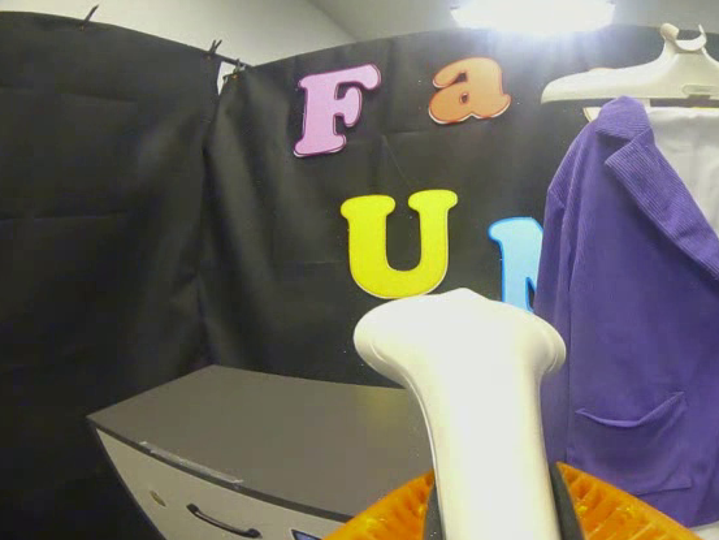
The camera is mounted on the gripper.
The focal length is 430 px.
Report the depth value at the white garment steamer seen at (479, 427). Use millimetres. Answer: 120 mm.
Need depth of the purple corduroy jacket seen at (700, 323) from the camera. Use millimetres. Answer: 320 mm or so.
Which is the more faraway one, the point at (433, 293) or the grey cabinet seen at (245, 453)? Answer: The point at (433, 293) is further away.
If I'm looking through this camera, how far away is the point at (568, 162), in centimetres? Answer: Close to 41.8 cm.
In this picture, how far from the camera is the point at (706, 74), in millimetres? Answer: Around 332 mm.
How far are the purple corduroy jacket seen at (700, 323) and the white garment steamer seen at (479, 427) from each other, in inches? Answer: It comes to 14.1 in.
